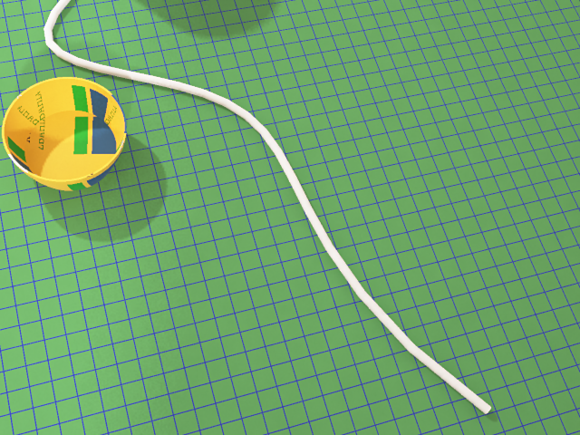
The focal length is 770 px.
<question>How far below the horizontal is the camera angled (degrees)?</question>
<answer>65°.</answer>
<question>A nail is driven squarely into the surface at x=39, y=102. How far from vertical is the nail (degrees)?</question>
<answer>73°.</answer>
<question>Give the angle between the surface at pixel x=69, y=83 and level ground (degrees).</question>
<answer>79°.</answer>
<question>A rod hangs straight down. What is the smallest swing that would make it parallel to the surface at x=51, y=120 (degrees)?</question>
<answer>89°.</answer>
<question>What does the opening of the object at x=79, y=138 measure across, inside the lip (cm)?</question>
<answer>7 cm.</answer>
